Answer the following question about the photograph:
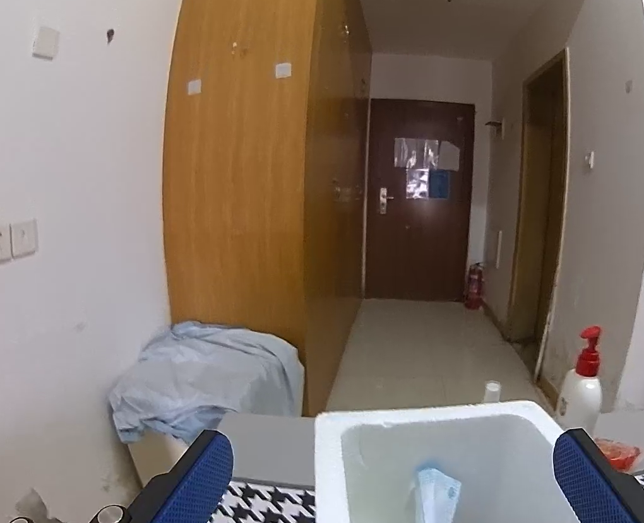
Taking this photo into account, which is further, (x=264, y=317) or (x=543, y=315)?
(x=543, y=315)

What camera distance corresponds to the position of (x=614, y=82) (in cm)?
123.7

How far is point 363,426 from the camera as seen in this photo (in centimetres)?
25.8

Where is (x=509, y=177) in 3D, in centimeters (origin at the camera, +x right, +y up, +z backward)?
(150.4, 73.8, -289.8)

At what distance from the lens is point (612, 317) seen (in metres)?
1.28

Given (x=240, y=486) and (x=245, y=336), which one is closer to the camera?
(x=240, y=486)

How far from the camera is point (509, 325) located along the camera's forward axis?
2.70 m

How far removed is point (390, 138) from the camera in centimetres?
372.3

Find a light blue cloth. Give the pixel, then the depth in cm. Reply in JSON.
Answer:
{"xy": [200, 378], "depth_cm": 117.2}

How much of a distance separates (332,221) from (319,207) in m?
0.34

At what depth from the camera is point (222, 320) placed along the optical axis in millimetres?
1532

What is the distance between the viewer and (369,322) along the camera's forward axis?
327.0cm

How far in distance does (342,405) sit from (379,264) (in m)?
2.17

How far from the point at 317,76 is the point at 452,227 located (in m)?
2.69

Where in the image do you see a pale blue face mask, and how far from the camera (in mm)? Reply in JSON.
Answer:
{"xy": [437, 511], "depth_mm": 227}

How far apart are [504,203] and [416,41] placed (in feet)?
5.79

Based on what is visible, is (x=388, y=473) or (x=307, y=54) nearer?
(x=388, y=473)

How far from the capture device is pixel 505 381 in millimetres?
2113

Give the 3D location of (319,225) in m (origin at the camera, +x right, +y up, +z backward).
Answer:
(-0.012, 0.156, -1.689)
